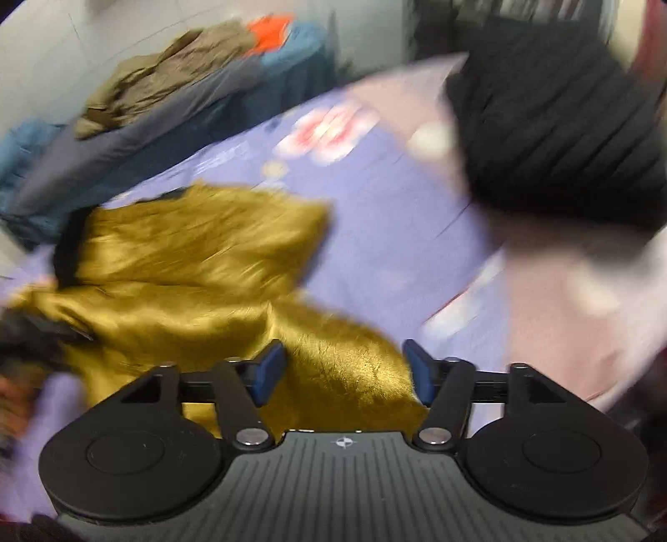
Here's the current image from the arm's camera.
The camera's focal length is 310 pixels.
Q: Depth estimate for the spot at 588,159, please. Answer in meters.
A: Its depth is about 0.202 meters.
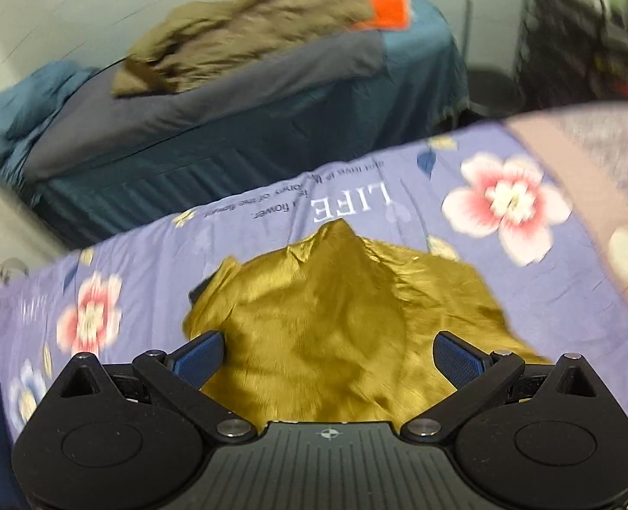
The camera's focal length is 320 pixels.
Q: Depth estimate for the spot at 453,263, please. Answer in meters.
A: Its depth is about 0.287 meters.
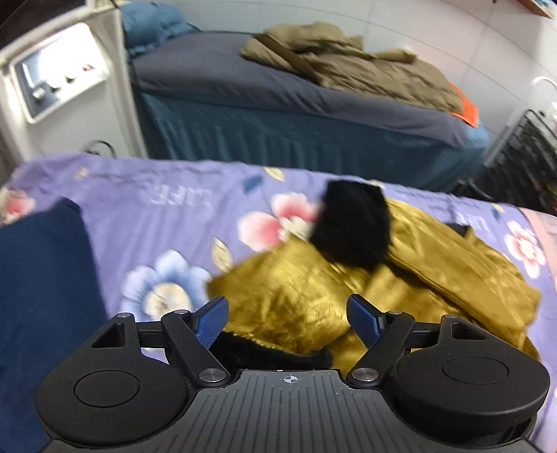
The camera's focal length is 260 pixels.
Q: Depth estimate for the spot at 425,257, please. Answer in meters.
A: Its depth is about 0.318 meters.
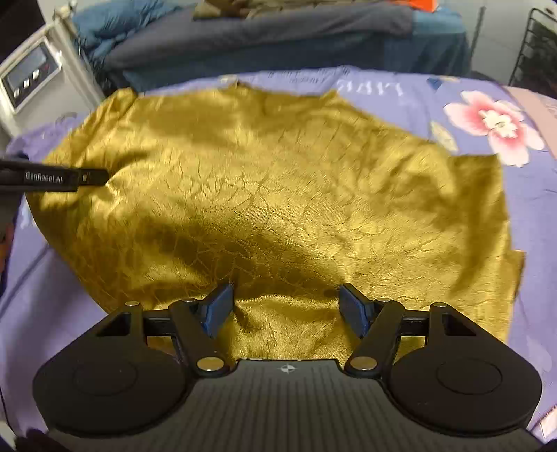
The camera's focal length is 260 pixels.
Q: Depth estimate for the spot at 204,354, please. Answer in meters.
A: Its depth is about 0.060 meters.
